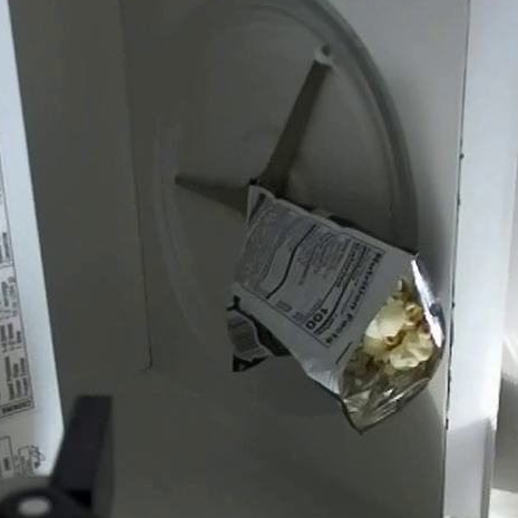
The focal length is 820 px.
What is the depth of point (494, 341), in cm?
43.4
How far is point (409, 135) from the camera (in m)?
0.41
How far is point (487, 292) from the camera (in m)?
0.42
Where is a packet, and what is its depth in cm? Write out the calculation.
Pixel: (335, 305)
Edges: (301, 365), (364, 233)
Size in pixels = sqrt((364 - 301)^2 + (365 - 233)^2) = 146 px
Actual size ≈ 7.3 cm
Depth = focal length * actual size / size in pixels = 820 * 7.3 / 146 = 41.0 cm
